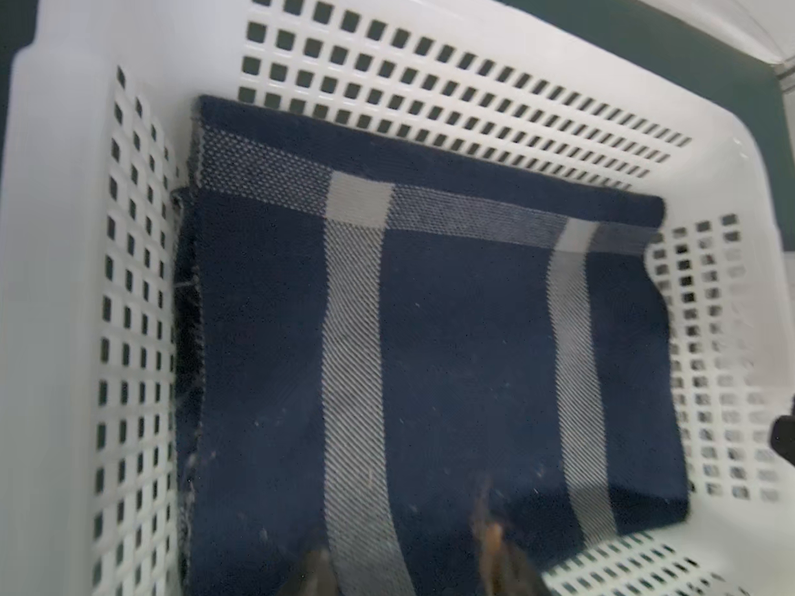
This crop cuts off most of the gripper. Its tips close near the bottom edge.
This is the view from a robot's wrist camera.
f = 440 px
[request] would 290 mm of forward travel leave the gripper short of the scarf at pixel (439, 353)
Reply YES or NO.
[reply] NO
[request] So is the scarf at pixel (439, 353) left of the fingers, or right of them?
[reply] Right
